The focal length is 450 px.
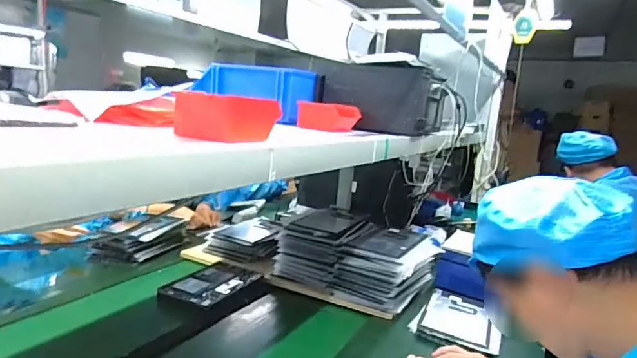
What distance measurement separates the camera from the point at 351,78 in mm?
1290

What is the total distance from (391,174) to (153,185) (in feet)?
4.283

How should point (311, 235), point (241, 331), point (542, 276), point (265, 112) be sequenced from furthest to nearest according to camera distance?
point (311, 235)
point (241, 331)
point (265, 112)
point (542, 276)

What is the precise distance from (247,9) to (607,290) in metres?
1.629

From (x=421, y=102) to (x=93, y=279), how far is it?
113.3 centimetres

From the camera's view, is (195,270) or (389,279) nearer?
(389,279)

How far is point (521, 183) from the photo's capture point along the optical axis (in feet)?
2.148

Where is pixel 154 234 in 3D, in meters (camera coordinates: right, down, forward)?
(-0.530, 0.180, 1.452)

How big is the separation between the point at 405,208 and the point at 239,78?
0.763 metres

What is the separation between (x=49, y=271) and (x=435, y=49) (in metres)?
2.077

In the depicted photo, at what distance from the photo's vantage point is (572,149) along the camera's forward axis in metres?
1.964

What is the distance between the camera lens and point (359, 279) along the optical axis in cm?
120.8

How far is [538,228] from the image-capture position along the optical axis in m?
0.580

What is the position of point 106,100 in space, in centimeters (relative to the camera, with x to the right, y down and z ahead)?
(-37.6, -14.0, 79.7)

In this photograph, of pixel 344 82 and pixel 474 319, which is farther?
pixel 344 82

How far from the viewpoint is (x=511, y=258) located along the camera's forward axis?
2.076ft

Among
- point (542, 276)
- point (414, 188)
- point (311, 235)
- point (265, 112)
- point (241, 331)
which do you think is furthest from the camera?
point (414, 188)

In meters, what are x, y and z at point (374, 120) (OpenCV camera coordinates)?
(0.160, -0.166, 1.277)

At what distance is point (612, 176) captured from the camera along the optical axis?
6.040 ft

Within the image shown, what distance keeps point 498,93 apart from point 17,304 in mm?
2416

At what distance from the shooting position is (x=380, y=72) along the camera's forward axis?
124.3 centimetres

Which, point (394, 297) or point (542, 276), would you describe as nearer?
point (542, 276)

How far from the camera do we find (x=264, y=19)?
1805 millimetres
